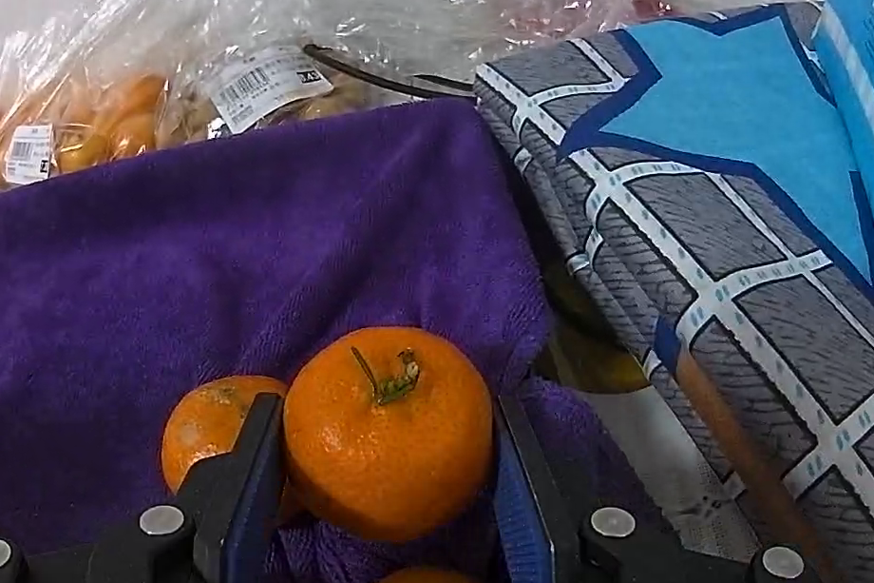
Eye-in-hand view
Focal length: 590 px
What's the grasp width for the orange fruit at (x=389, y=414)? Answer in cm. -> 3.8 centimeters
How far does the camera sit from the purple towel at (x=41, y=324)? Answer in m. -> 0.219 meters
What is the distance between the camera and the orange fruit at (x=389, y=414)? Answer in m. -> 0.102 meters
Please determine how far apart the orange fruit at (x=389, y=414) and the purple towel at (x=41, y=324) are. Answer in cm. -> 18.9 centimeters
